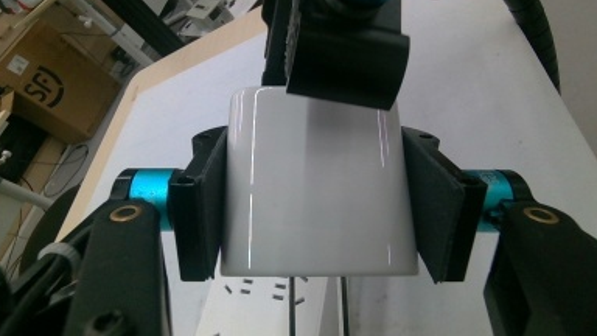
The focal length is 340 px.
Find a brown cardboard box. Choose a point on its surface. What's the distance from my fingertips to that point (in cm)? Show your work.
Where the fingertips would meet: at (310, 171), depth ≈ 11.4 cm
Brown cardboard box: at (59, 83), depth ≈ 226.3 cm
Forward = object depth - fingertip depth = 226.3 - 11.4 = 214.9 cm
Right of the fingertips ≈ -150.9 cm
Down from the fingertips ≈ -45.4 cm
Distance = sqrt(forward^2 + right^2 + down^2) = sqrt(214.9^2 + (-150.9)^2 + (-45.4)^2) = 266.5 cm
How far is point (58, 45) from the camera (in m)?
2.307
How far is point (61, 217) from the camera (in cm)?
97.0
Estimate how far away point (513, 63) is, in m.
0.237
